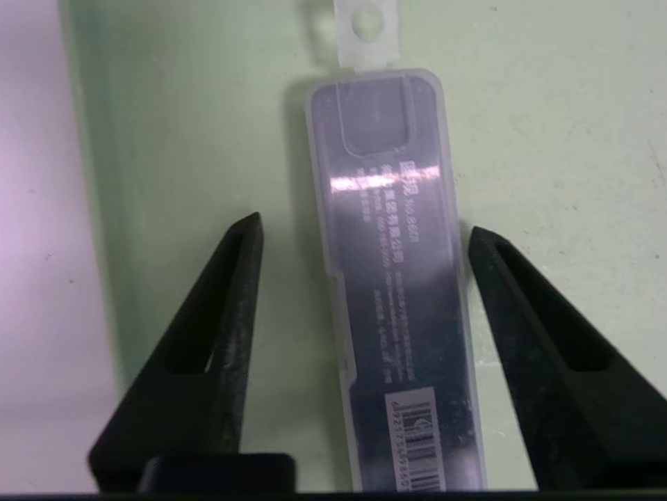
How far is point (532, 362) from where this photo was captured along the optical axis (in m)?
0.090

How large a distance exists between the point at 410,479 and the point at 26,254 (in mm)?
118

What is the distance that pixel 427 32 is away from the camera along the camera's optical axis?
0.114 m

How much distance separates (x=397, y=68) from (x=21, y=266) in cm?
11.1

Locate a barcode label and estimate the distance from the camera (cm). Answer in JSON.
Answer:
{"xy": [416, 442], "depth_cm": 11.9}

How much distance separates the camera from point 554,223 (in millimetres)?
122

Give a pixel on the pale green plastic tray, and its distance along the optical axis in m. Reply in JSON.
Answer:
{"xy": [615, 140], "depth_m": 0.121}

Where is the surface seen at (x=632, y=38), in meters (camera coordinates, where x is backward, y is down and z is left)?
(-0.118, -0.056, -0.079)

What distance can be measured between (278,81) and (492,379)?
101 mm

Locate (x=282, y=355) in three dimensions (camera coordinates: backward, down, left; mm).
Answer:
(-122, 29, 14)

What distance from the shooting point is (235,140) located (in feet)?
0.374

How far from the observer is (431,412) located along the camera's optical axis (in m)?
0.119

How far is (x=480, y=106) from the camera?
11.7 cm

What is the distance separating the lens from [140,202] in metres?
0.115

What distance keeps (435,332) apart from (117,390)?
87 millimetres

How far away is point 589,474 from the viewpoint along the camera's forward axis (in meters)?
0.070
